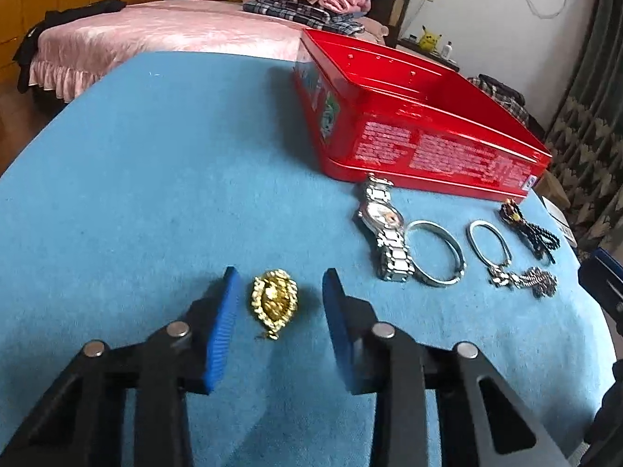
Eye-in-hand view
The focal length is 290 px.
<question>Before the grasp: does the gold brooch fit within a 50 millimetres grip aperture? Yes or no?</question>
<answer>Yes.</answer>
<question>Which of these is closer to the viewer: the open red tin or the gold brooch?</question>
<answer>The gold brooch.</answer>
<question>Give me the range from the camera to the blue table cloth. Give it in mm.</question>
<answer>151 millimetres.</answer>
